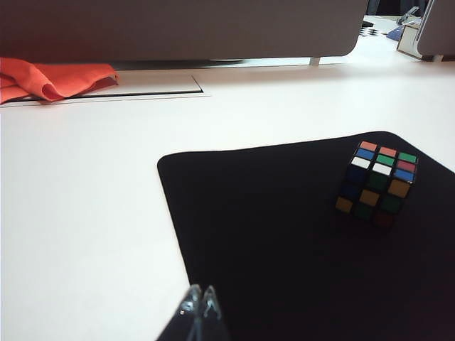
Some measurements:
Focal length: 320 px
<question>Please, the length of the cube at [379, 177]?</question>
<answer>Roughly 7.9 centimetres at its longest.</answer>
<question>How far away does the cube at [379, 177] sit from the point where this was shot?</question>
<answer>Approximately 29.8 centimetres.</answer>
